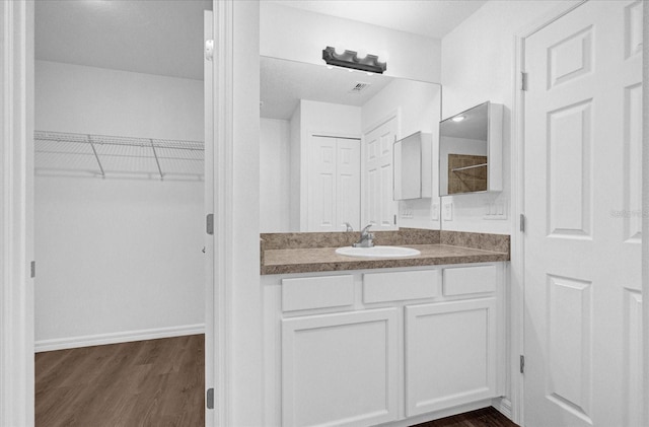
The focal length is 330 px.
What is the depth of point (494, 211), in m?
1.87
